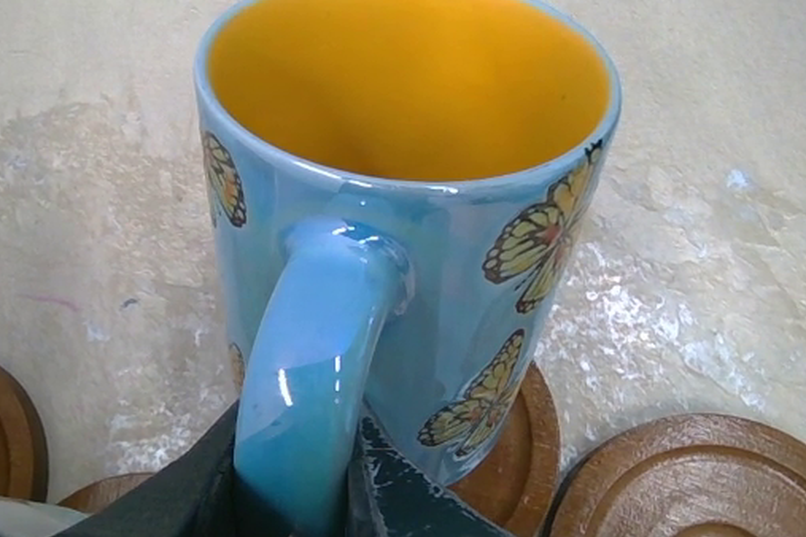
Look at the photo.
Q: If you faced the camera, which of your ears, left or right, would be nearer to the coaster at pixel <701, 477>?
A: left
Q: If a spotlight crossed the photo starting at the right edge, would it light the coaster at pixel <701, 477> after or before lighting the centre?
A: before
